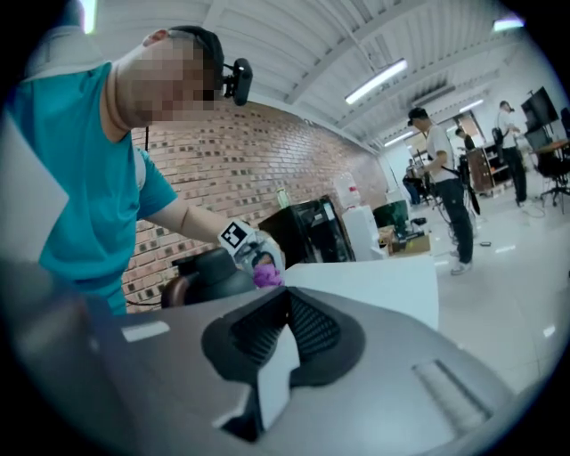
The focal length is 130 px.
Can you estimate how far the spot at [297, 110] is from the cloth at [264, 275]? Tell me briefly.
Roughly 2.42 metres in a straight line.
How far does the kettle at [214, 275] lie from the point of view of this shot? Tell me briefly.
Depth: 0.19 metres.
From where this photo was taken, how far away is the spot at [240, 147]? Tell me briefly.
Around 1.04 metres.
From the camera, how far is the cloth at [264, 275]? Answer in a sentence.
The camera is 0.30 metres from the cloth at [264, 275].
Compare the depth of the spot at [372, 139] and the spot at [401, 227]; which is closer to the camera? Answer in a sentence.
The nearer one is the spot at [401, 227].
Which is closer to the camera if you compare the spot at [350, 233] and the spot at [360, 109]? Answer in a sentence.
The spot at [350, 233] is closest.
